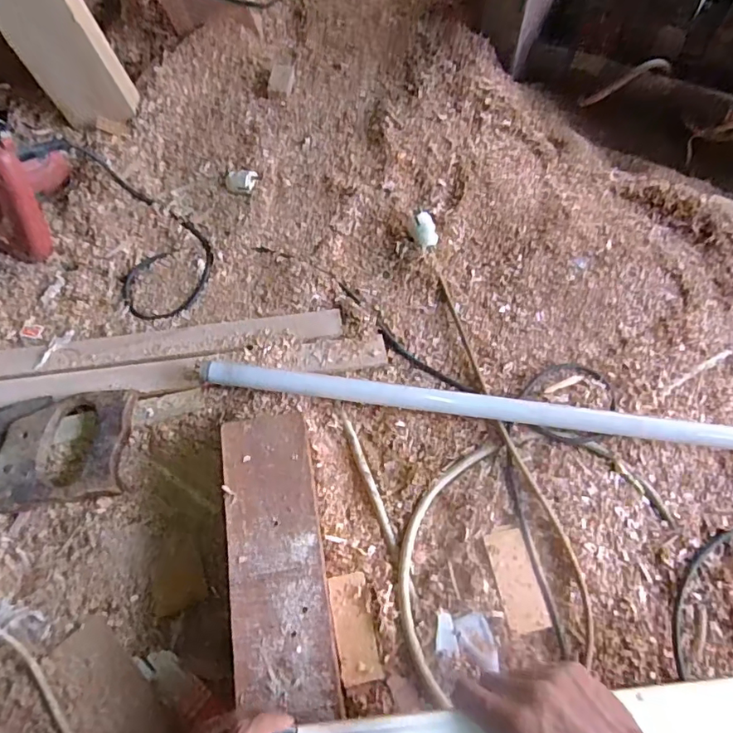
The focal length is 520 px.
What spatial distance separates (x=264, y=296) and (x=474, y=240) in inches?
11.37

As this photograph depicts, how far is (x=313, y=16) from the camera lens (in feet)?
2.986

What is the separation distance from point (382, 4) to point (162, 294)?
2.213 feet

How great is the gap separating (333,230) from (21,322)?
1.384ft

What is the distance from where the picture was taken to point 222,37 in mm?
842

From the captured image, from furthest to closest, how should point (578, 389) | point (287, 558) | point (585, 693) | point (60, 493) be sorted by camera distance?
point (578, 389)
point (60, 493)
point (287, 558)
point (585, 693)

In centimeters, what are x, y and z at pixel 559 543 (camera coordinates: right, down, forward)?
(20.0, 18.3, 54.3)

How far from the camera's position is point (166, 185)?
2.522 ft

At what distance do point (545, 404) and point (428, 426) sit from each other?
0.132 meters

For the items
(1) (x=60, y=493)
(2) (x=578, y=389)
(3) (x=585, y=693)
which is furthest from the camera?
(2) (x=578, y=389)

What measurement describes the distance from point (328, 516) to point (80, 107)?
27.30 inches

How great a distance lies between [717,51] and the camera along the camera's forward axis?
857 millimetres

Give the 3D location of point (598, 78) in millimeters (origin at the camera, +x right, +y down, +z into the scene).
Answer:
(386, -480, 874)

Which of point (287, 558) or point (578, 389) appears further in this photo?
point (578, 389)

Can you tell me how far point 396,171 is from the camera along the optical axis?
750mm

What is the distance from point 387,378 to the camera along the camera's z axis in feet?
2.049

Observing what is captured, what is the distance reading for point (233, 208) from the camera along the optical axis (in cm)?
73.2

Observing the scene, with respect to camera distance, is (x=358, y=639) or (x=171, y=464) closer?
(x=358, y=639)

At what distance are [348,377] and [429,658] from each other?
0.300 metres

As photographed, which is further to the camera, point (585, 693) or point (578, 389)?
point (578, 389)

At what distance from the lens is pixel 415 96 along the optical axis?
0.807 metres

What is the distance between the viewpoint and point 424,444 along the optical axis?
1.948ft

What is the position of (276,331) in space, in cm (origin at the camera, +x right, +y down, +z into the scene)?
(-10.9, -4.3, 63.8)
